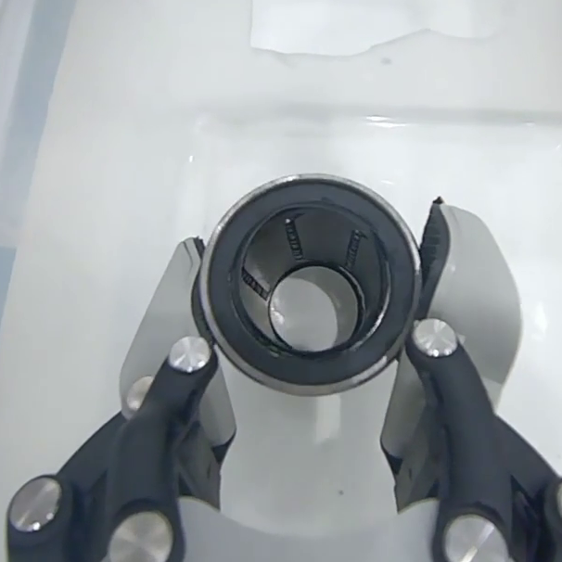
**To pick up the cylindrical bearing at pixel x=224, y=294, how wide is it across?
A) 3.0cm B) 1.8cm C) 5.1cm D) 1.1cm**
C

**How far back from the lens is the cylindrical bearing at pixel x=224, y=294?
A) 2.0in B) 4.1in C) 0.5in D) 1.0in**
B

